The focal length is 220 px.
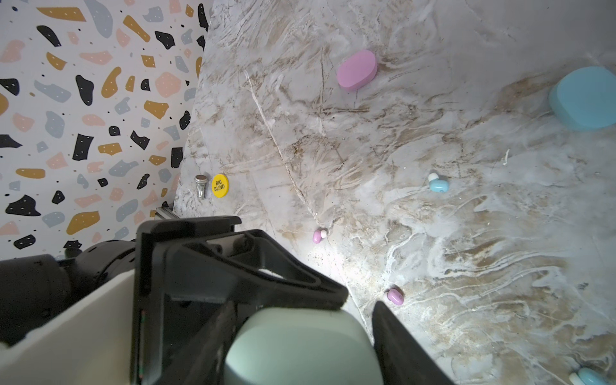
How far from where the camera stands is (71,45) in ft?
1.305

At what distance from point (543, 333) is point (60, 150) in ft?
2.659

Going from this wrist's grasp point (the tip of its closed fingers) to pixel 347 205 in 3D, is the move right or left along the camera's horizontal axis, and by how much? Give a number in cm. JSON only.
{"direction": "right", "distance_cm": 7.1}

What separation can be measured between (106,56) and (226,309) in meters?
0.594

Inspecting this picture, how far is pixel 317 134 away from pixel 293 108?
70 mm

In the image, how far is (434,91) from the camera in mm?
293

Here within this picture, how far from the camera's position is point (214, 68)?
0.505 meters

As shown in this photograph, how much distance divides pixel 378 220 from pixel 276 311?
272 millimetres

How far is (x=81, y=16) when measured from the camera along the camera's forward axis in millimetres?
397

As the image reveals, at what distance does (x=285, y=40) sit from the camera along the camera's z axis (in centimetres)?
41.1

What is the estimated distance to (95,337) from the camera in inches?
3.44

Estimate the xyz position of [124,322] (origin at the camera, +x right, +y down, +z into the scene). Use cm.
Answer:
(-8.5, 5.8, 10.2)

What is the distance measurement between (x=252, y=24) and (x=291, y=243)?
16.83 inches

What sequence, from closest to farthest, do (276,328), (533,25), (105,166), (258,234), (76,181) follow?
(276,328), (258,234), (533,25), (76,181), (105,166)

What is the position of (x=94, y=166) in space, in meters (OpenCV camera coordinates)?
(-0.466, -0.052, 0.478)

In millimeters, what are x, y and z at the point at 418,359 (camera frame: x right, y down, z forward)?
(34, 47, 64)

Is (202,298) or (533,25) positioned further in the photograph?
(533,25)

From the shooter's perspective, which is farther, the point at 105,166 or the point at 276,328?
the point at 105,166

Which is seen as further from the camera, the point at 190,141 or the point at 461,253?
the point at 190,141

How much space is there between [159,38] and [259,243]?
598 mm

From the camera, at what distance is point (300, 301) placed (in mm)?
90

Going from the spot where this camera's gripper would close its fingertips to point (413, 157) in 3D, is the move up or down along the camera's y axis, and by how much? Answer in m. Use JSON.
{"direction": "up", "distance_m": 0.096}

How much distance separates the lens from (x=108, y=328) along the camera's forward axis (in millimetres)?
93

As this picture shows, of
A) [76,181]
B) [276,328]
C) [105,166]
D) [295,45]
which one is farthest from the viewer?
[105,166]

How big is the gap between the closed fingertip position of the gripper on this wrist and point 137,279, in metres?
0.084

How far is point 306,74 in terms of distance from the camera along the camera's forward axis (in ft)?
1.274

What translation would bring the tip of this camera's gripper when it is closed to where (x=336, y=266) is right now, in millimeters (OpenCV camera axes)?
(54, 67, 264)
